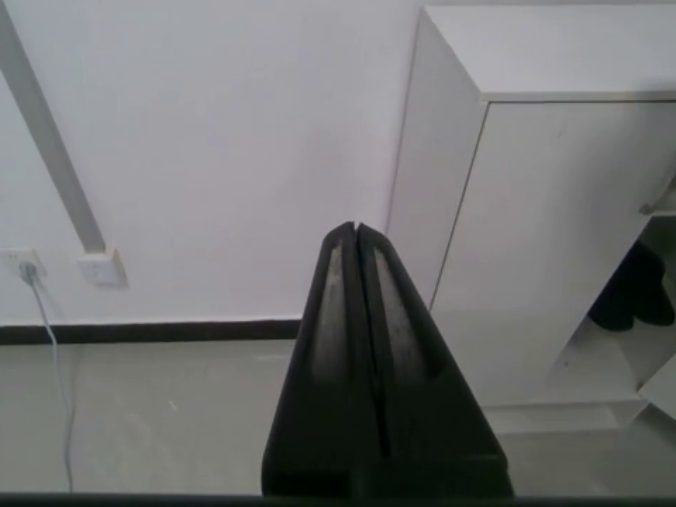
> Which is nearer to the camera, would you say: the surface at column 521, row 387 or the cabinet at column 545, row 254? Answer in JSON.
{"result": "cabinet at column 545, row 254"}
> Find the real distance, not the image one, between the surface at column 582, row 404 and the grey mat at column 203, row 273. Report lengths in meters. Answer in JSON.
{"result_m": null}
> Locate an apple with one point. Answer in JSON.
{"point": null}
